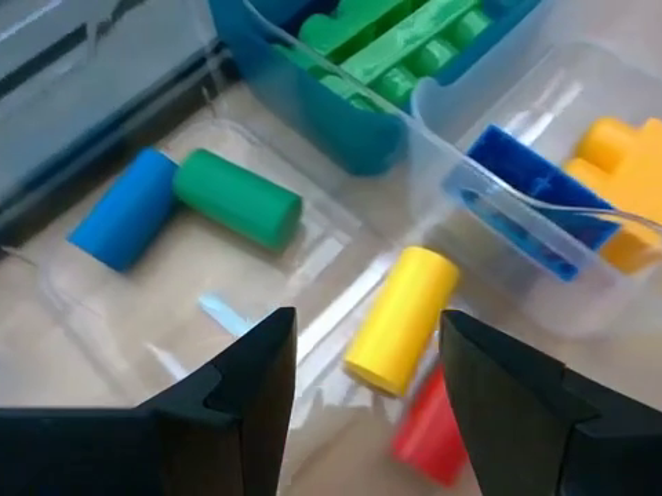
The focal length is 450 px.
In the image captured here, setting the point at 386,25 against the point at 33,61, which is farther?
the point at 386,25

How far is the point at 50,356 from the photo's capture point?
0.221m

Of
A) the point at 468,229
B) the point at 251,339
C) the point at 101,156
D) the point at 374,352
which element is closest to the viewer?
the point at 251,339

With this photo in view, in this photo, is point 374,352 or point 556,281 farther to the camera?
point 556,281

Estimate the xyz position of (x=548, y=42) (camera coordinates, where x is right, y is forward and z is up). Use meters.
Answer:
(0.141, 0.294, 0.134)

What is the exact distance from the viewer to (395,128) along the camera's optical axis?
197mm

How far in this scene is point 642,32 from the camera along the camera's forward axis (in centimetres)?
29.7

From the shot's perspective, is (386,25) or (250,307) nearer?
(250,307)

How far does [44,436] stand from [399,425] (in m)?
0.193

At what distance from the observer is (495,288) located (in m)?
0.231

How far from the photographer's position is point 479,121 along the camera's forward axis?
0.270m

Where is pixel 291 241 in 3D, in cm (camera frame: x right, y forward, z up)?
(-2.2, 24.3, 0.3)

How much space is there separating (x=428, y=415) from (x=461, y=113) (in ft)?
0.557

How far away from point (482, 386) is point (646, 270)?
0.667ft

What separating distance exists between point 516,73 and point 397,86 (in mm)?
87

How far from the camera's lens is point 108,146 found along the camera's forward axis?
0.248m

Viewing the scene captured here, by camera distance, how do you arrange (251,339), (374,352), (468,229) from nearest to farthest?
(251,339) < (374,352) < (468,229)

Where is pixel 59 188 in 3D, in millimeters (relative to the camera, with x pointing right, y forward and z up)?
(-150, 241, 33)

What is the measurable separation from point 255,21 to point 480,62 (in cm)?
11.0

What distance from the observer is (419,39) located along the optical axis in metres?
0.254

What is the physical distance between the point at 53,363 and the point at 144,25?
0.612ft

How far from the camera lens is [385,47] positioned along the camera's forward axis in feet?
0.823

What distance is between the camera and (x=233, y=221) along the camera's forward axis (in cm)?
22.3
